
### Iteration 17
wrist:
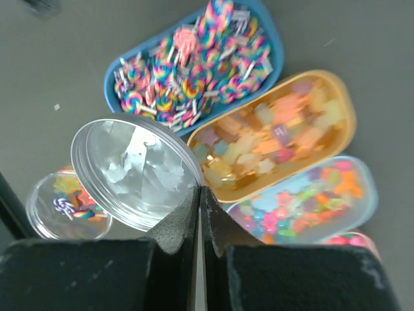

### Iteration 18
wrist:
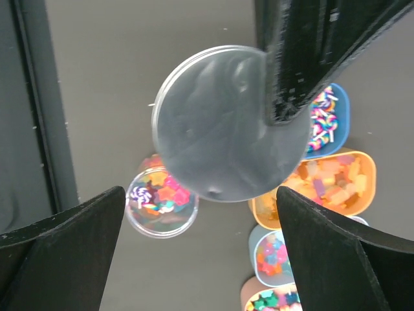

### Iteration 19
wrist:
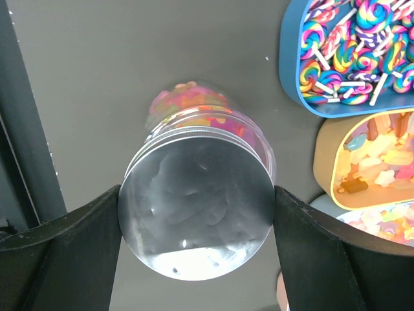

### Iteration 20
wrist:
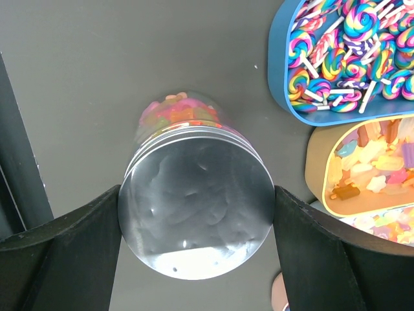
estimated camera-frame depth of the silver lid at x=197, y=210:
12.6 cm.
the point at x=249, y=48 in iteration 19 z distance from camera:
21.2 cm.
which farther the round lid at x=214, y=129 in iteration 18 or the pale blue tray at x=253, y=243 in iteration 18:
The pale blue tray.
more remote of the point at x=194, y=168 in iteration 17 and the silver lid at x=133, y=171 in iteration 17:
The silver lid at x=133, y=171 in iteration 17.
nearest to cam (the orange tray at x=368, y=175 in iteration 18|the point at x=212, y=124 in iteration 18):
The point at x=212, y=124 in iteration 18.
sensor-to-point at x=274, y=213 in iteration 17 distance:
35.2 cm.
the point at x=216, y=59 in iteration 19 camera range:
21.2 cm.
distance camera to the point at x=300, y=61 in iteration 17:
30.2 cm.
